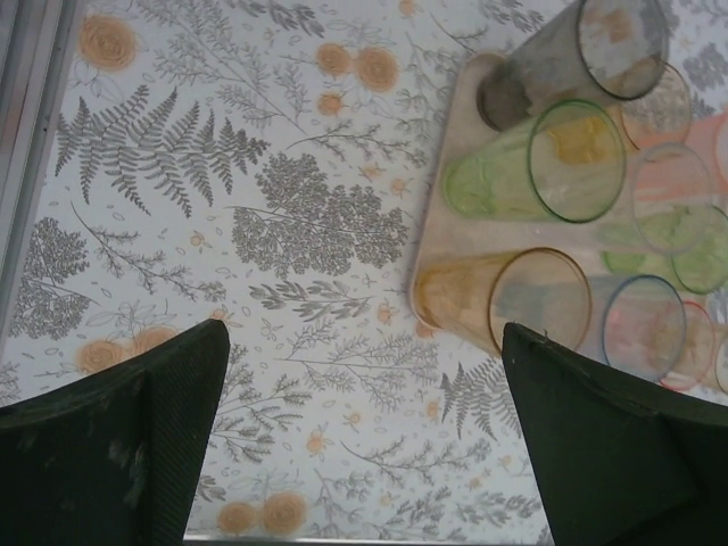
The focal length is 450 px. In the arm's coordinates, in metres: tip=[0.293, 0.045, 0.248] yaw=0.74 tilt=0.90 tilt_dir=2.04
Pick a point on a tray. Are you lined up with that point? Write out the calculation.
Tray: at (437, 245)
Going straight down, the gripper lands at: (276, 293)
Offset right in the image ~ 0.150 m
Offset up in the image ~ 0.042 m
Image right, in the arm's axes = (cos(yaw), sin(yaw)) = (cos(0.74), sin(0.74)) = (0.738, 0.674)
Image up, in the arm's axes = (-sin(yaw), cos(yaw)) = (-0.674, 0.738)
Move = offset right * image right + offset up * image up = 0.150 * (0.738, 0.674) + 0.042 * (-0.674, 0.738) = (0.082, 0.132) m
Target = tip + move = (0.293, 0.045) + (0.082, 0.132) = (0.375, 0.177) m
Distance to move = sqrt(0.082**2 + 0.132**2) = 0.155 m
Lined up (within 0.02 m)? 0.155 >= 0.02, so no
